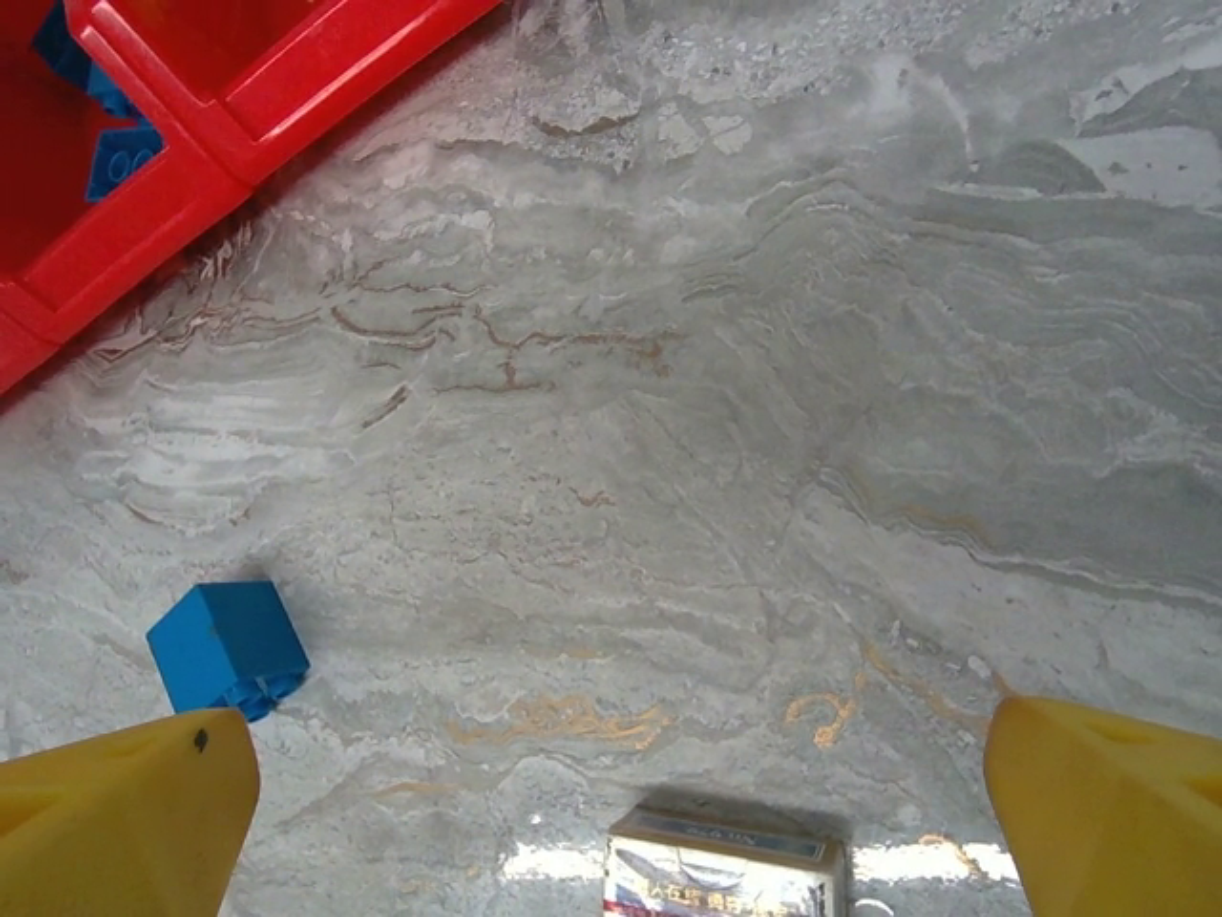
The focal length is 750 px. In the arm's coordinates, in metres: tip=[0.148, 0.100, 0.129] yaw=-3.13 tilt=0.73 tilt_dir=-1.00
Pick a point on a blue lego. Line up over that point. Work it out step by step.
Blue lego: pixel (226, 648)
Going straight down, the gripper lands at: (811, 650)
Gap right in the image ≈ -0.183 m
Gap up in the image ≈ -0.001 m
Image right, in the arm's axes = (cos(yaw), sin(yaw)) = (cos(-3.13), sin(-3.13)) = (-1.000, -0.012)
Image up, in the arm's axes = (-sin(yaw), cos(yaw)) = (0.012, -1.000)
Move = gap right × image right + gap up × image up = -0.183 × (-1.000, -0.012) + (-0.001) × (0.012, -1.000) = (0.183, 0.003) m
New position = tip + move = (0.148, 0.100) + (0.183, 0.003) = (0.331, 0.103) m
Length of the move = √(0.183² + 0.003²) = 0.183 m
Lined up before moving (within 0.02 m)? 0.183 ≥ 0.02, so no
